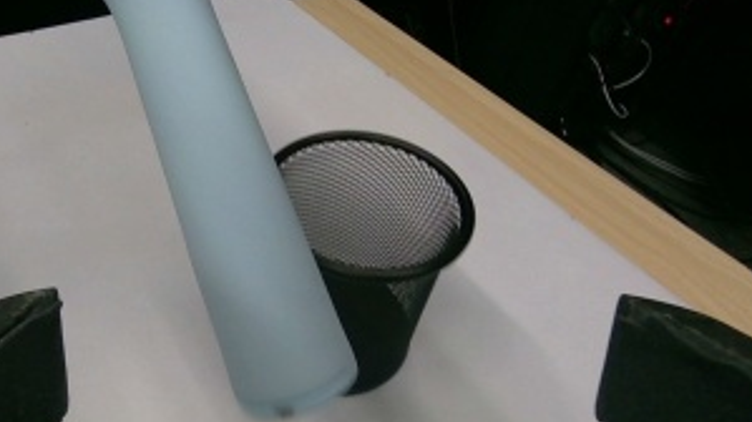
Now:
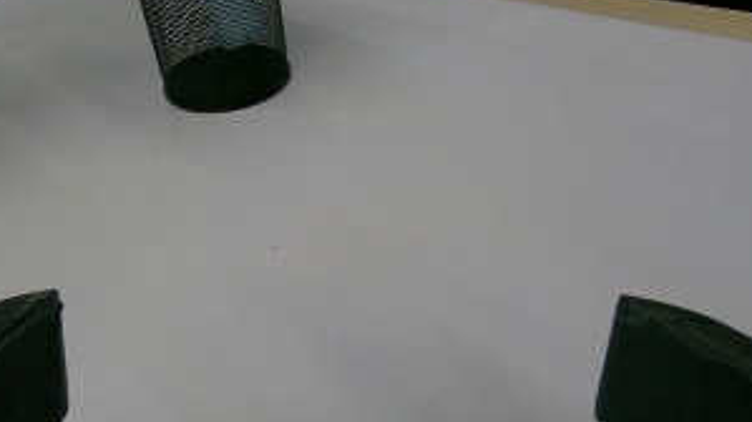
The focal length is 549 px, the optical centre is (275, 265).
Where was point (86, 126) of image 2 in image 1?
[156, 355]
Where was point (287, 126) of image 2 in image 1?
out of view
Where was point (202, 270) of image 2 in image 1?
out of view
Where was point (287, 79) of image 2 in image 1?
[401, 365]
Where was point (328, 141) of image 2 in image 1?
out of view
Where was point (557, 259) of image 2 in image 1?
out of view
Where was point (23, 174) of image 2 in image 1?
[70, 421]
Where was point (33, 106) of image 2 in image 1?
[100, 283]
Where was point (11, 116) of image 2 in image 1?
[71, 291]
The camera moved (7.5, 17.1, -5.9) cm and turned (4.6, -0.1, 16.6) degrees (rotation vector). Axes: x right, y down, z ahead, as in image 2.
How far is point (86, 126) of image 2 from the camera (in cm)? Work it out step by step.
Match in image 1: (156, 355)
Lens distortion: small
With the camera's turn undone = (156, 355) rotated by (-4.6, 0.1, -16.6) degrees = (192, 431)
Shift in y = 431 - 126 = 305 px
Pixels from centre = 431 - 265 = 166 px
Depth = (focal length * move down - pixels from centre * move ahead) / shift = (549 * 17.1 - 166 * (-5.9)) / 305 = (9387.9 - (-979.4)) / 305 = 10367.3 / 305 = 34.0 cm
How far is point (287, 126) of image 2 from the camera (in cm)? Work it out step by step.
Match in image 1: out of view, so can't triangulate
Estimated depth: about 30.3 cm
